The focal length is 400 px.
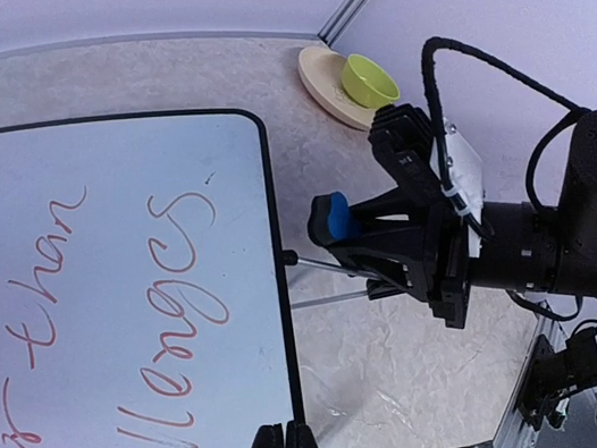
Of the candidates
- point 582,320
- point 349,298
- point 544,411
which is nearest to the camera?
point 349,298

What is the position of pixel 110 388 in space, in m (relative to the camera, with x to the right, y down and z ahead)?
(-0.116, 0.101, 0.215)

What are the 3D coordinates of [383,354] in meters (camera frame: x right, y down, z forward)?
(0.092, 0.139, 0.410)

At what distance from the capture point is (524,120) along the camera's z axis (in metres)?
0.647

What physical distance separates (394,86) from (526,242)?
0.541 metres

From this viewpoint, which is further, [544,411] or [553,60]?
[553,60]

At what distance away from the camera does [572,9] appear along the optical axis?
514mm

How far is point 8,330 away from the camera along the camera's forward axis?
221mm

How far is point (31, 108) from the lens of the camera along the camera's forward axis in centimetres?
33.3

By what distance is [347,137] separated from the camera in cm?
60.7

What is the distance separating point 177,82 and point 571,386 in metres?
0.708

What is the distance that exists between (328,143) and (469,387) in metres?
0.386

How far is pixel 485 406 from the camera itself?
17.83 inches

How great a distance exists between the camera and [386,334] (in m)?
0.429

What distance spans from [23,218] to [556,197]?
803 mm

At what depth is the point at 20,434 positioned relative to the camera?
187mm

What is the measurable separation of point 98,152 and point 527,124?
693 millimetres

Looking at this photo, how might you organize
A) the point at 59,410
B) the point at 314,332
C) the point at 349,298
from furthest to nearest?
the point at 349,298 > the point at 314,332 > the point at 59,410

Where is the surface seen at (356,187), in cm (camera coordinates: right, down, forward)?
(8.0, -5.0, 54.6)

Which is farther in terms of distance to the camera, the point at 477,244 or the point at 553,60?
the point at 553,60

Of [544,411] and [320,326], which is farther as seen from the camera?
[544,411]

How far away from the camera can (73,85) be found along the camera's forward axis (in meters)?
0.377

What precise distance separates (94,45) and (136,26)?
0.312 feet
